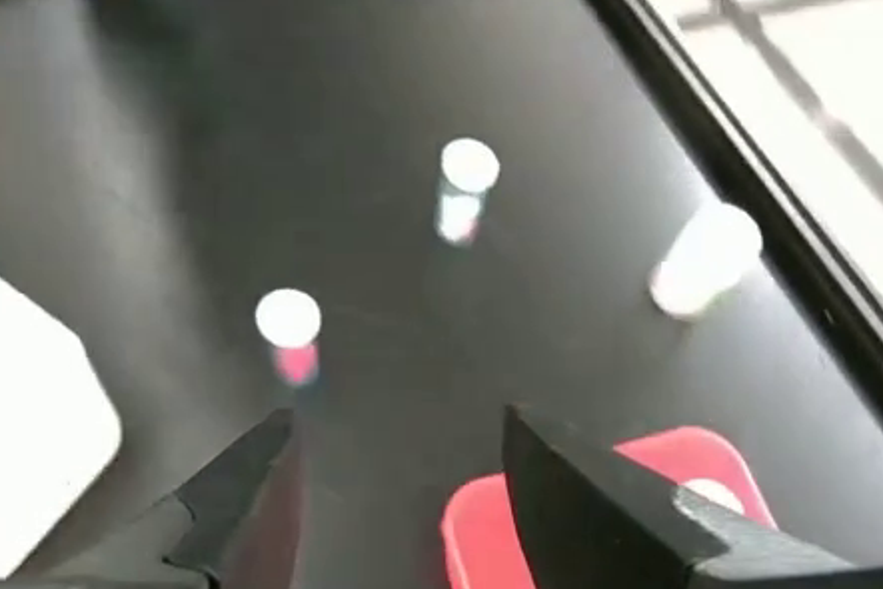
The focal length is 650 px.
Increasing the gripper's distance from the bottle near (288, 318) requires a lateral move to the right.
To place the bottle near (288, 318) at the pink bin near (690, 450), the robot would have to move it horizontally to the right in the image.
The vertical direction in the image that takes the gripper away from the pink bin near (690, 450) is up.
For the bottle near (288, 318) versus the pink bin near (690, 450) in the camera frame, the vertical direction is up.
